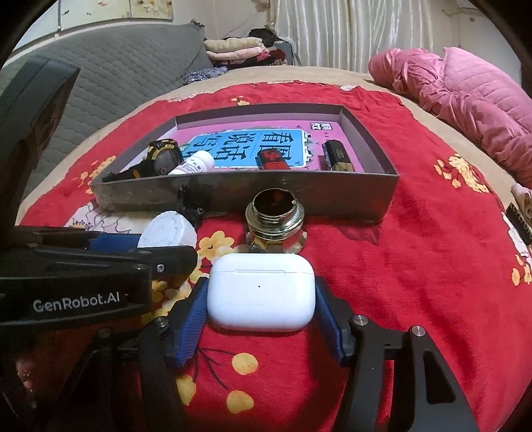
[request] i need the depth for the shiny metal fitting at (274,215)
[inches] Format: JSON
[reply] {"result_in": 4.9}
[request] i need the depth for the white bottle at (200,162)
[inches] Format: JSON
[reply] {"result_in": 6.8}
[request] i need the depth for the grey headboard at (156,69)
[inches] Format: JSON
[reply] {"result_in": 31.3}
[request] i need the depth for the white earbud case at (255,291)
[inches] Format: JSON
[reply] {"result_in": 3.9}
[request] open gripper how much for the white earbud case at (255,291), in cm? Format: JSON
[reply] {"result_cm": 5.6}
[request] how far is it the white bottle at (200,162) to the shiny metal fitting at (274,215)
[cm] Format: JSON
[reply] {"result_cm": 9.3}
